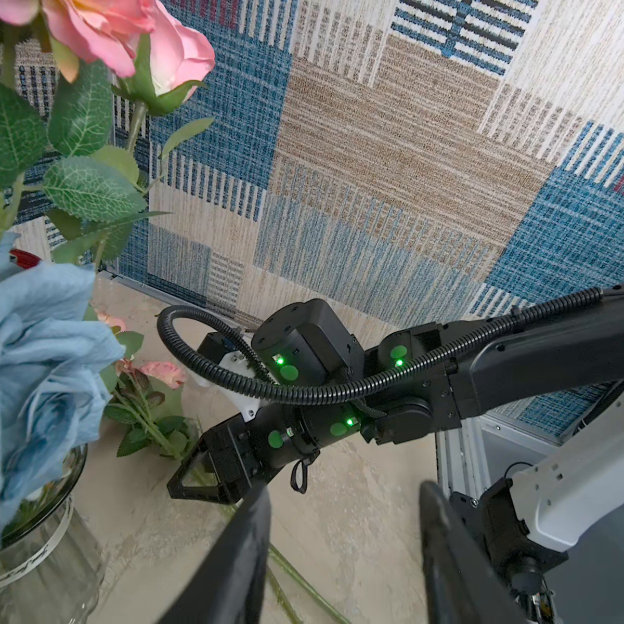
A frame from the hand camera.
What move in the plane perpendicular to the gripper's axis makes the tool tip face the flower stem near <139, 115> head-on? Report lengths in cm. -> Translate 13.8 cm left and 8.7 cm up.
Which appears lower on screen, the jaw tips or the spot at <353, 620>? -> In the shot, the spot at <353, 620> appears lower than the jaw tips.
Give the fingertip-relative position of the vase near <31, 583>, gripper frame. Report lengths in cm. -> Roughly 20.9 cm left, 17.3 cm down and 6.6 cm forward.
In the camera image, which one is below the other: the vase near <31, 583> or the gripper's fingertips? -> The vase near <31, 583> appears below the gripper's fingertips in the camera image.
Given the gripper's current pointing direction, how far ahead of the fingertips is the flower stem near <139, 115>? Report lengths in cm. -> About 19.9 cm.
